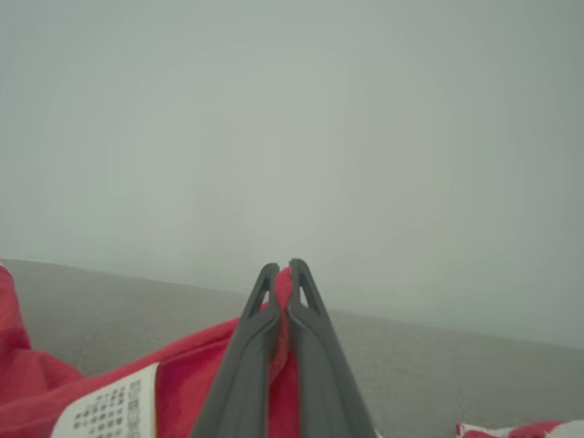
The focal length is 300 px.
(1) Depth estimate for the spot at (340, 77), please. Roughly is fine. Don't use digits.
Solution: Forty-seven centimetres.
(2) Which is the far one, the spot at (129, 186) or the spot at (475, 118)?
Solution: The spot at (129, 186).
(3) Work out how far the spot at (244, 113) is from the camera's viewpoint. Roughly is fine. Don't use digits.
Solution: Fifty-two centimetres.
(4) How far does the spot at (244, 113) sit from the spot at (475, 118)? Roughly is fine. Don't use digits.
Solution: Thirty-five centimetres.
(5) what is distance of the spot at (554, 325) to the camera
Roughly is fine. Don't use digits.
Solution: Forty-five centimetres.
